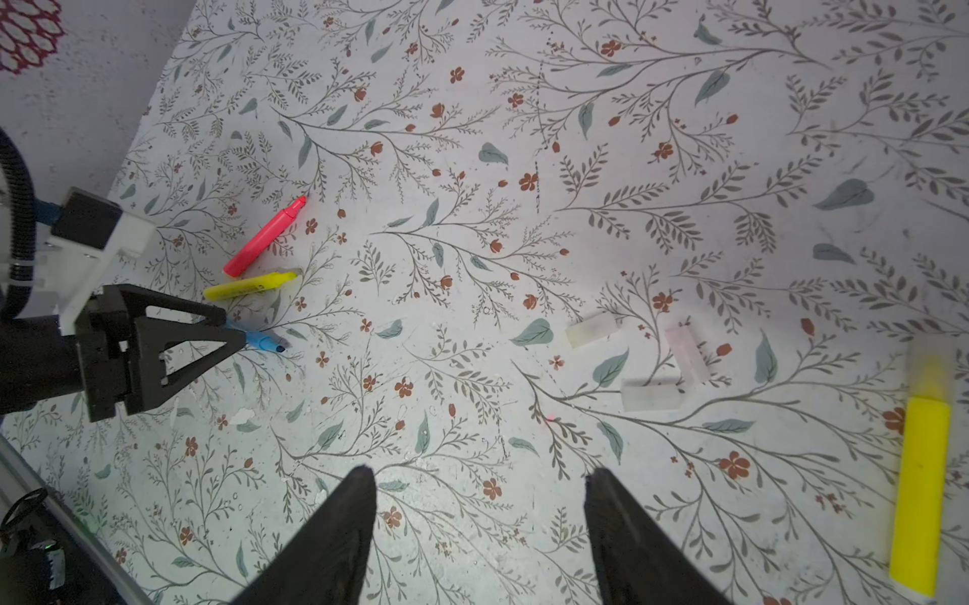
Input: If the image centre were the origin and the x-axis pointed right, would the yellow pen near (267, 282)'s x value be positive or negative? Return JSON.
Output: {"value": "negative"}
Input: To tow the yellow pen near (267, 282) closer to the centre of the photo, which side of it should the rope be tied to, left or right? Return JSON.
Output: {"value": "right"}
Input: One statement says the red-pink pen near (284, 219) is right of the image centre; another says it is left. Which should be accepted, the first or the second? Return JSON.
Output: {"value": "the second"}
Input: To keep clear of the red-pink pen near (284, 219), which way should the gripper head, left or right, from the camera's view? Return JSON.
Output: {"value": "right"}
